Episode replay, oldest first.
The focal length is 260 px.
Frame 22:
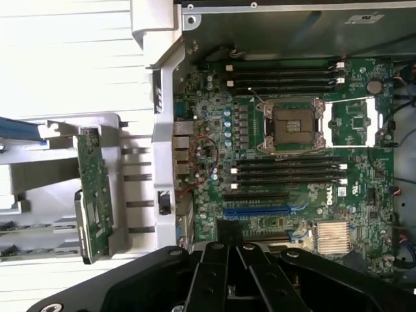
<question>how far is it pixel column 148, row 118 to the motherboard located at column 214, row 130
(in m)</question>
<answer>As the crow flies, pixel column 148, row 118 to the motherboard located at column 214, row 130 is 0.102 meters.</answer>
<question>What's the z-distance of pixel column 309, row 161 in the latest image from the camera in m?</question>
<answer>Pixel column 309, row 161 in the latest image sits 0.357 meters from the camera.</answer>
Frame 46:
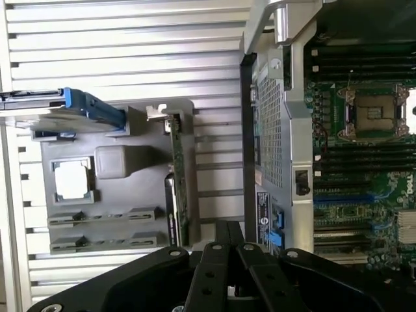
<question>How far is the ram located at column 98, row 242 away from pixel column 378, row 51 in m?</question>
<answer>Going straight from the ram located at column 98, row 242 to pixel column 378, row 51 covers 0.468 meters.</answer>
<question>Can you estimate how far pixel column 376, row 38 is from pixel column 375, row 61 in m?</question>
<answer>The distance of pixel column 375, row 61 from pixel column 376, row 38 is about 0.029 meters.</answer>
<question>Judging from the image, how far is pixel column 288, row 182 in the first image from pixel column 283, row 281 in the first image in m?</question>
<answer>Taking depth into account, pixel column 288, row 182 in the first image and pixel column 283, row 281 in the first image are 0.292 meters apart.</answer>
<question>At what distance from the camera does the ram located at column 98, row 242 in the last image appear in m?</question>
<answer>The ram located at column 98, row 242 in the last image sits 0.359 meters from the camera.</answer>
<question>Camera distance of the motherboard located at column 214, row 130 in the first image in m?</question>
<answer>The motherboard located at column 214, row 130 in the first image lies at roughly 0.358 meters from the camera.</answer>
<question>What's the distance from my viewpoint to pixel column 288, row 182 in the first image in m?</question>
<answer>Measured from the camera, pixel column 288, row 182 in the first image is 0.359 meters away.</answer>
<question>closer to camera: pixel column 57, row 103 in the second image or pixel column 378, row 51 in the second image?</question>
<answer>Of pixel column 378, row 51 in the second image and pixel column 57, row 103 in the second image, the one nearer the lens is pixel column 57, row 103 in the second image.</answer>
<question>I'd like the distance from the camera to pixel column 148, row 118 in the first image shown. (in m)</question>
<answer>Along the camera's viewing axis, pixel column 148, row 118 in the first image shown is 0.379 meters out.</answer>
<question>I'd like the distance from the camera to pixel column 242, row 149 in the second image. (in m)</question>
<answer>The picture puts pixel column 242, row 149 in the second image at a depth of 0.372 meters.</answer>
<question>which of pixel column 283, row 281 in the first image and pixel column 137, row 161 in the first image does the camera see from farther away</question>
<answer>Looking at pixel column 283, row 281 in the first image and pixel column 137, row 161 in the first image, the one further back is pixel column 137, row 161 in the first image.</answer>
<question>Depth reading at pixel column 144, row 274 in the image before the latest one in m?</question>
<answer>Looking through the camera, pixel column 144, row 274 in the image before the latest one is about 0.089 meters away.</answer>
